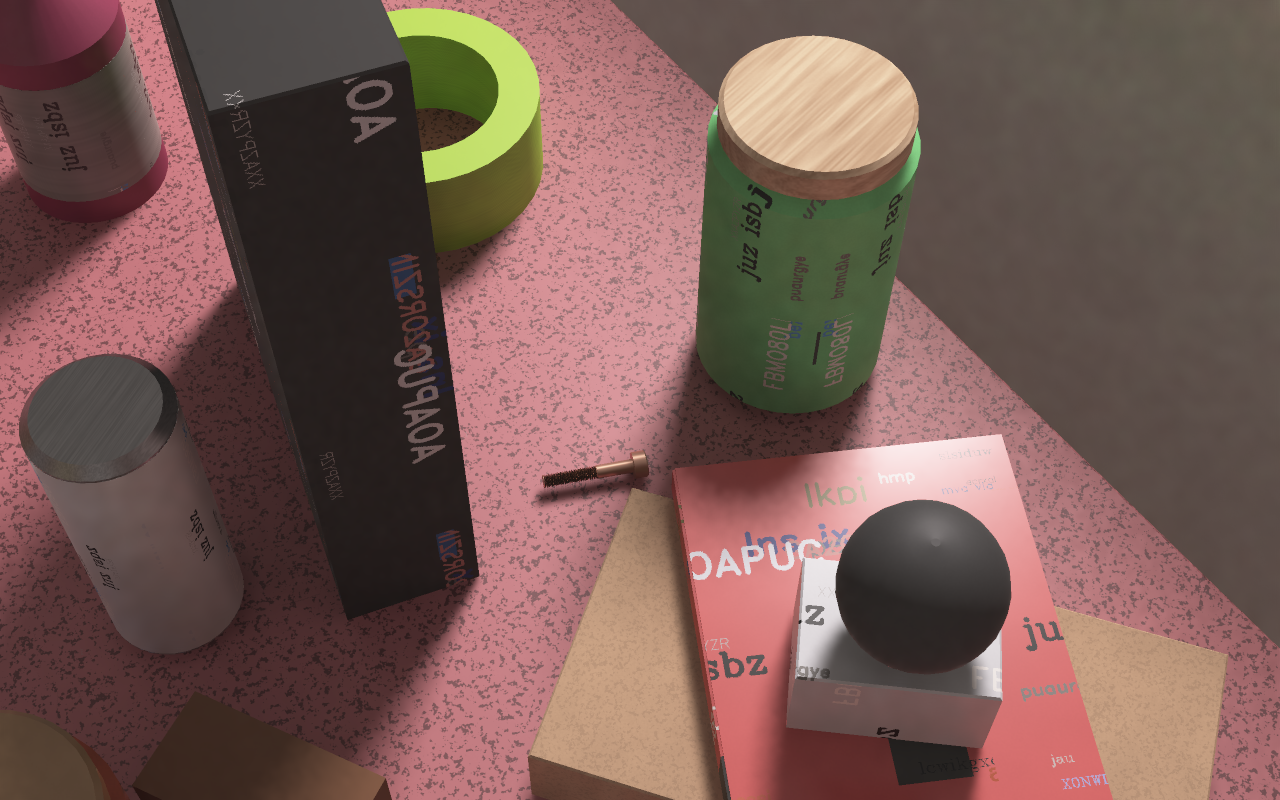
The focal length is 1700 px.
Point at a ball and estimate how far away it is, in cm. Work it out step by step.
Pixel: (923, 587)
Edge pixels: (838, 565), (1008, 608)
Apparent span = sqrt((1008 - 838)^2 + (608 - 565)^2) = 175 px
Real span: about 5.5 cm
Distance from the camera = focal length * real span / apparent span = 1700 * 5.5 / 175 = 53.4 cm
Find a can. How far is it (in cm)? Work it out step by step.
Pixel: (134, 500)
Edge pixels: (69, 537), (203, 470)
Apparent span = sqrt((203 - 69)^2 + (537 - 470)^2) = 150 px
Real span: about 5.1 cm
Distance from the camera = focal length * real span / apparent span = 1700 * 5.1 / 150 = 57.8 cm
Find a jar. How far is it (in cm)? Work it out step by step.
Pixel: (803, 220)
Edge pixels: (702, 218), (903, 230)
Apparent span = sqrt((903 - 702)^2 + (230 - 218)^2) = 201 px
Real span: about 7.9 cm
Distance from the camera = focal length * real span / apparent span = 1700 * 7.9 / 201 = 66.8 cm
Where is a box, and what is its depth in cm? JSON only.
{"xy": [336, 274], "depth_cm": 51.5}
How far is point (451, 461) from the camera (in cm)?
61.7
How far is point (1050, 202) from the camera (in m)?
1.025
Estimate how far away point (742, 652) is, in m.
0.616
